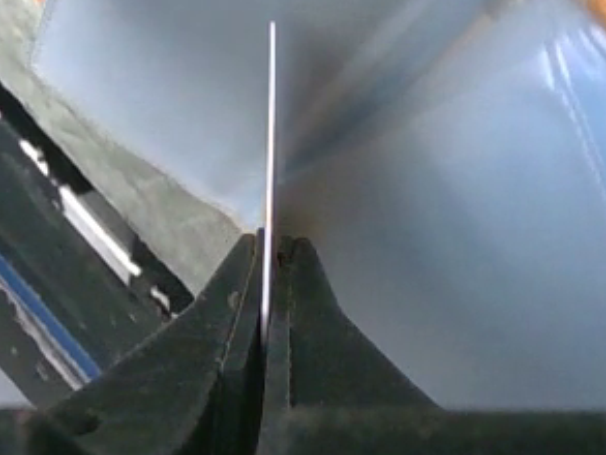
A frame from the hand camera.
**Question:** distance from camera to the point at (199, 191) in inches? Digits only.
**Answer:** 7.9

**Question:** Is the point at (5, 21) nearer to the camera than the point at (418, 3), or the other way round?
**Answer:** point at (418, 3)

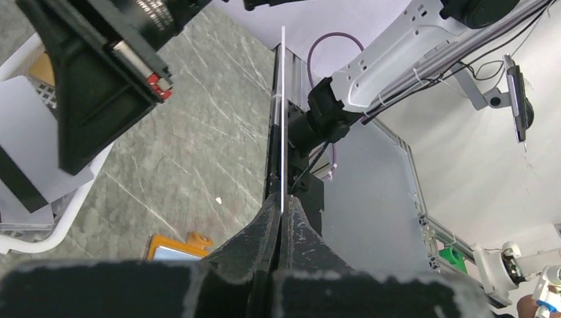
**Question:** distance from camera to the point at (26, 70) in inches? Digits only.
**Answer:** 14.1

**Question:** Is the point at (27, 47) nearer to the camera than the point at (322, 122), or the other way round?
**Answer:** point at (27, 47)

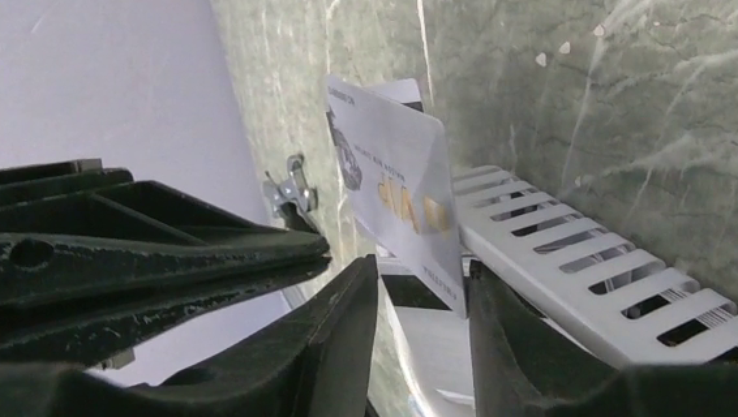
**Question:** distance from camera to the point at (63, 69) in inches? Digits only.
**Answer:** 25.7

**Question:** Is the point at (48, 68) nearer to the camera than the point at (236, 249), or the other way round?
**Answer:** point at (236, 249)

